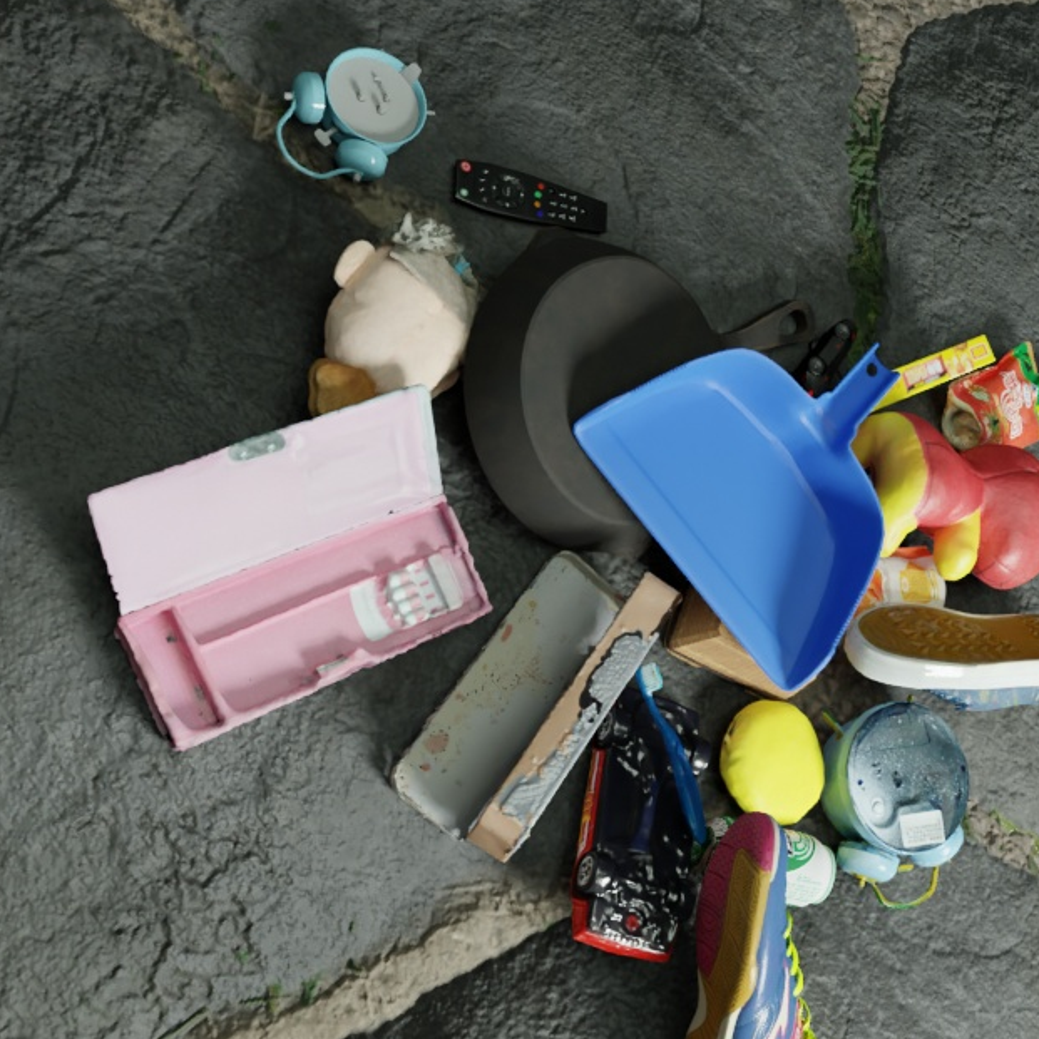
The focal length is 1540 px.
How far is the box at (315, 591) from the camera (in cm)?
98.7
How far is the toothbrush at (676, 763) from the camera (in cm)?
107.0
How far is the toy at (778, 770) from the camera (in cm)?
114.8
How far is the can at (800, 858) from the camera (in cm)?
111.6
